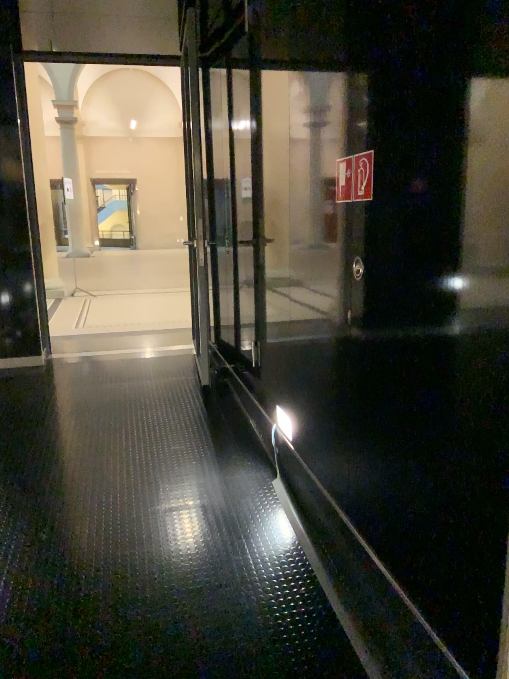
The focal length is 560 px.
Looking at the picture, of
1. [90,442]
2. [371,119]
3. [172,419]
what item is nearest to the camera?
[371,119]

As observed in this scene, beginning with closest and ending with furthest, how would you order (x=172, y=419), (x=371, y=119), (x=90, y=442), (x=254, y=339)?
1. (x=371, y=119)
2. (x=90, y=442)
3. (x=172, y=419)
4. (x=254, y=339)

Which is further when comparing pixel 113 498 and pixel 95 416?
pixel 95 416

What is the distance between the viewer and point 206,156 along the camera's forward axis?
14.6 ft

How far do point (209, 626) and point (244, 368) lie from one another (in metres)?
2.36

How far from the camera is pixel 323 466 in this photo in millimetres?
2455

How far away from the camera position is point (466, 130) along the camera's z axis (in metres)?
1.24

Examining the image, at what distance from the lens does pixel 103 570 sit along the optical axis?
2.29 metres

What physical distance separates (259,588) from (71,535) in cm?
90

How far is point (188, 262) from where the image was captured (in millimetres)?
4629

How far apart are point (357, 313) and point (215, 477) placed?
1.48 metres

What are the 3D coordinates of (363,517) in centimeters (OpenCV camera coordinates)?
(40, 68, 207)

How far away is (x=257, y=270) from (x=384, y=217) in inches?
95.3

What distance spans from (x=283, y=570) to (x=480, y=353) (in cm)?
139

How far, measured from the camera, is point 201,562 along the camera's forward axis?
233cm

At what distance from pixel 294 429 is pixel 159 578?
994 millimetres

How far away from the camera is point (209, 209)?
452 centimetres

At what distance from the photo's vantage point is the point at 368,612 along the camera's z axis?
78.1 inches

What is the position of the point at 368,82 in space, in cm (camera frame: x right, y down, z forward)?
(35, -76, 172)

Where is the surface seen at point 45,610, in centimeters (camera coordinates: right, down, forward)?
(-77, 102, 207)

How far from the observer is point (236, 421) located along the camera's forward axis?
3.77m

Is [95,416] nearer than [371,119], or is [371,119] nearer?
[371,119]
